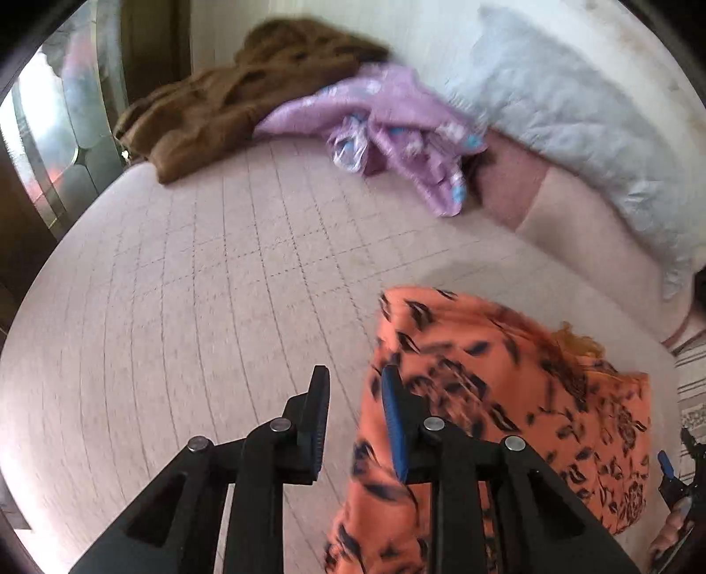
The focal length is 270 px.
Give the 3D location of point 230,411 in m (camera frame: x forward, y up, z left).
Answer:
(0.163, -0.075, 0.084)

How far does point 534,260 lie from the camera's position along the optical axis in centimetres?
33.7

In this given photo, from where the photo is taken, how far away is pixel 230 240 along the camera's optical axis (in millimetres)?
239

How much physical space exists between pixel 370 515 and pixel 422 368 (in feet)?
0.331

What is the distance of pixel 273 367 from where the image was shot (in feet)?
0.612

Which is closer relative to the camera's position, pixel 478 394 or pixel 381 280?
pixel 478 394

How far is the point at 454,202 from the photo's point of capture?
304 mm

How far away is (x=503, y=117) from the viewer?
24.3 cm

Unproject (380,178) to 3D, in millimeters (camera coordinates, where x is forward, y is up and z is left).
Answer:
(322, 160, -36)

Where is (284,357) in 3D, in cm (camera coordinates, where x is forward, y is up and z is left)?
(19.2, -4.1, 5.0)

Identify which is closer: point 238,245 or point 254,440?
point 254,440

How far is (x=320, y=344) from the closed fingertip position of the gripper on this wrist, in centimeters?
7.6

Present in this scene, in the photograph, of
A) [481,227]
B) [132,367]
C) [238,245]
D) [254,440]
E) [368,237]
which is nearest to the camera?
[254,440]

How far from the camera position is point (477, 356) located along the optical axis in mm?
175

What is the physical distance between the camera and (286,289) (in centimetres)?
22.3

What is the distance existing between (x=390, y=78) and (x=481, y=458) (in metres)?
0.512

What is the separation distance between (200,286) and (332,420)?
0.508 feet

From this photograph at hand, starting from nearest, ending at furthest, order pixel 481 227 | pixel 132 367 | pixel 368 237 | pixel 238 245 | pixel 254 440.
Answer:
pixel 254 440 → pixel 132 367 → pixel 238 245 → pixel 368 237 → pixel 481 227

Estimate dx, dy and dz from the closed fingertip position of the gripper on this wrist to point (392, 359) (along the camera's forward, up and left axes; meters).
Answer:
(0.044, -0.003, -0.027)

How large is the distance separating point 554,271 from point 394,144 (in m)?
0.312

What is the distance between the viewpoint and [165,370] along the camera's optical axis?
0.541ft

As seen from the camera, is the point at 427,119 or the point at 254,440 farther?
the point at 427,119

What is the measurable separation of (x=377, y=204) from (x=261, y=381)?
22.8 centimetres

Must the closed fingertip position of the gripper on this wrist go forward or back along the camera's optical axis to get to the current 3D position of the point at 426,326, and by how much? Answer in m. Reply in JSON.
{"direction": "forward", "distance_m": 0.051}

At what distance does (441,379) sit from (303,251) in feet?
0.536

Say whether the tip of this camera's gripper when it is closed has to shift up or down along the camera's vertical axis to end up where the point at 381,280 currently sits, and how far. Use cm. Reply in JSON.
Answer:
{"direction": "up", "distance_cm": 5.5}

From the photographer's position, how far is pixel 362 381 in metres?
0.194
